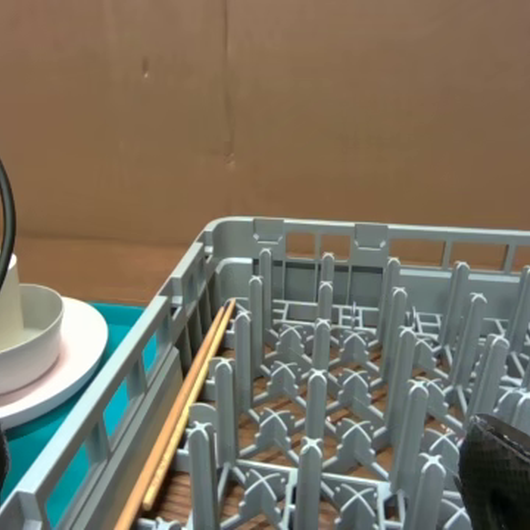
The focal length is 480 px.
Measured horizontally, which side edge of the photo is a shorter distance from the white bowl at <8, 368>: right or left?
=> Left
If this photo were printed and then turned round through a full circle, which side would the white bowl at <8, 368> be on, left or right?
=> Left
